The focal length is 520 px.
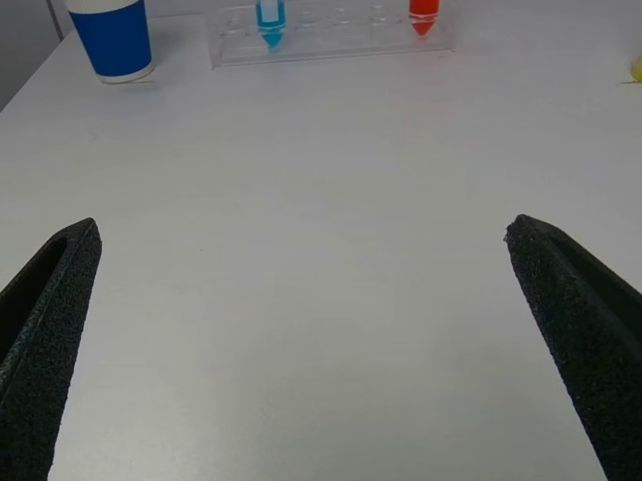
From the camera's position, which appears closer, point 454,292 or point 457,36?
point 454,292

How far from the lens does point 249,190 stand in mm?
355

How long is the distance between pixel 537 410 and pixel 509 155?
199mm

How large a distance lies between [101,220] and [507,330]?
0.256 metres

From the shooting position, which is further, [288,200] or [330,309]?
[288,200]

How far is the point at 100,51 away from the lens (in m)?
0.481

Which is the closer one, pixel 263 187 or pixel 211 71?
pixel 263 187

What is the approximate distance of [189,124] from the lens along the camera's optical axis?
429mm

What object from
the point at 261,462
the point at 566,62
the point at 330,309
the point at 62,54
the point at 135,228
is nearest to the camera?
the point at 261,462

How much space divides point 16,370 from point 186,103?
416mm

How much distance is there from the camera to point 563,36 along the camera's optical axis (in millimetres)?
523

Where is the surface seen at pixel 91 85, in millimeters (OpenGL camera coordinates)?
(-226, 154, -491)

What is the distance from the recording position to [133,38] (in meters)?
0.482

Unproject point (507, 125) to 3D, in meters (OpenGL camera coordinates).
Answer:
(0.140, 0.087, -0.407)

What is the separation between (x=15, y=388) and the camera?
0.237 feet

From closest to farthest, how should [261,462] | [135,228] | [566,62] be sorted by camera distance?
[261,462] < [135,228] < [566,62]

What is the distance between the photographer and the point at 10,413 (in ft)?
0.231

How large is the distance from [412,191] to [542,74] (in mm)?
208

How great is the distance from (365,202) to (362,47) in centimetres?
24.3

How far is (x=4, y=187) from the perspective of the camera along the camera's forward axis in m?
0.368

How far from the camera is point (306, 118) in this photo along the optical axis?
426mm

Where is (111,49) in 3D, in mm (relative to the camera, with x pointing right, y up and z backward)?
(-201, 184, -480)

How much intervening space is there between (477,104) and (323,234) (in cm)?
19.9
